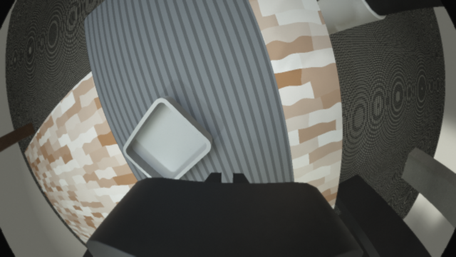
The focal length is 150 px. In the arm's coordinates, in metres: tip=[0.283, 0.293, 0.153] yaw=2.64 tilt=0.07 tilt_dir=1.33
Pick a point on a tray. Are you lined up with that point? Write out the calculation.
Tray: at (167, 141)
Going straight down, the gripper lands at: (227, 136)
Gap right in the image ≈ -0.083 m
Gap up in the image ≈ -0.009 m
Image right, in the arm's axes = (cos(yaw), sin(yaw)) = (cos(2.64), sin(2.64)) = (-0.877, 0.481)
Image up, in the arm's axes = (-sin(yaw), cos(yaw)) = (-0.481, -0.877)
Move = gap right × image right + gap up × image up = -0.083 × (-0.877, 0.481) + (-0.009) × (-0.481, -0.877) = (0.077, -0.032) m
New position = tip + move = (0.283, 0.293) + (0.077, -0.032) = (0.360, 0.261) m
Distance to move = √(0.077² + (-0.032)²) = 0.083 m
Lined up (within 0.02 m)? 0.083 ≥ 0.02, so no
